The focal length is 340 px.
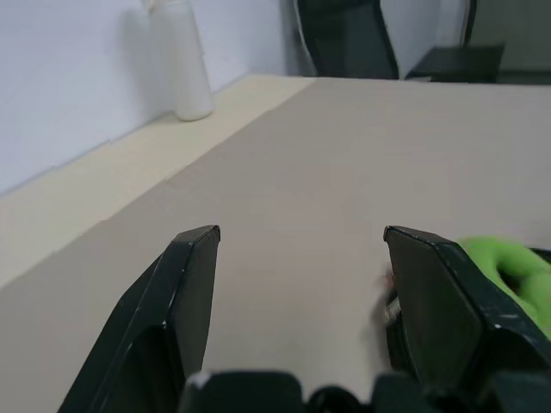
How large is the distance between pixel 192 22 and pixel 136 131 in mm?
236

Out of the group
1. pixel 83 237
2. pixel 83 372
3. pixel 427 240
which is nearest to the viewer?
pixel 83 372

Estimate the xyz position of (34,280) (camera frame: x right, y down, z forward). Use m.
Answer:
(-0.245, 0.074, 0.339)

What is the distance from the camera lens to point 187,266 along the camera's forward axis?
71mm

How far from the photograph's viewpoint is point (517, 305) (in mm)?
62

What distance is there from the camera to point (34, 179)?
55.9 centimetres

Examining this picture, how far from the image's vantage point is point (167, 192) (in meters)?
0.45

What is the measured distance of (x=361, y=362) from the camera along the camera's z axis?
216mm

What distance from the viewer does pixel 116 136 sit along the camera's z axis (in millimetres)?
659

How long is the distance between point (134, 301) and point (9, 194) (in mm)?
619

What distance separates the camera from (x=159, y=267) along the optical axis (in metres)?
0.07

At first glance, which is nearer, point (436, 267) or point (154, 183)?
point (436, 267)

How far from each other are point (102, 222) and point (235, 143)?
24.0cm

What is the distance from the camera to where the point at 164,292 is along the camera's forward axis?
0.07 m

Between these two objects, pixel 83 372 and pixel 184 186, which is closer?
pixel 83 372

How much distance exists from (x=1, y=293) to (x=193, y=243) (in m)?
0.36

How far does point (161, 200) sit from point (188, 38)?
371 millimetres

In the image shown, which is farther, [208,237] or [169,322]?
[208,237]

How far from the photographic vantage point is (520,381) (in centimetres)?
5.3

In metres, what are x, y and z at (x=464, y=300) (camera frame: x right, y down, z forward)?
(0.035, 0.017, 0.063)

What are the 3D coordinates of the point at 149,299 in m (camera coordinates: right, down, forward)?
(-0.024, 0.017, 0.064)

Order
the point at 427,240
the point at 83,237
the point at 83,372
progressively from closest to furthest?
the point at 83,372
the point at 427,240
the point at 83,237

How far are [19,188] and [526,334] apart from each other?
2.209 feet
